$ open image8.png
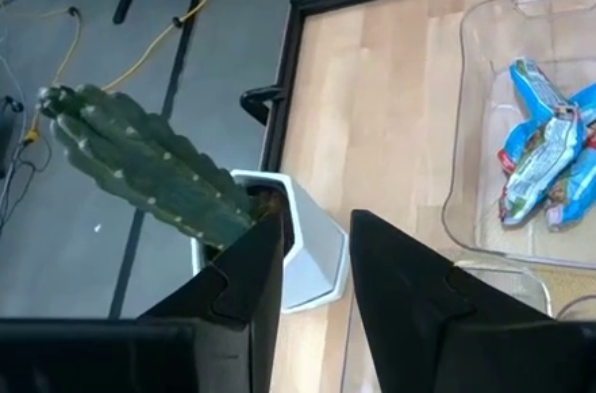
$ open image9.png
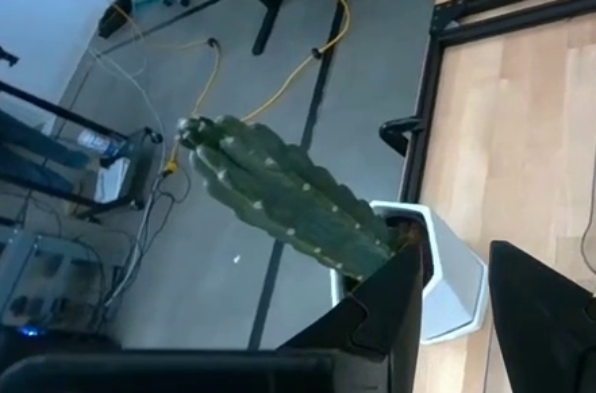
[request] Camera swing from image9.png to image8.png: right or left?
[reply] Right
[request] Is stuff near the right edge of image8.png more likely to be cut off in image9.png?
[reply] Yes
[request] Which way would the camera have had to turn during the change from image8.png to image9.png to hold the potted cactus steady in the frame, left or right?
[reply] Right
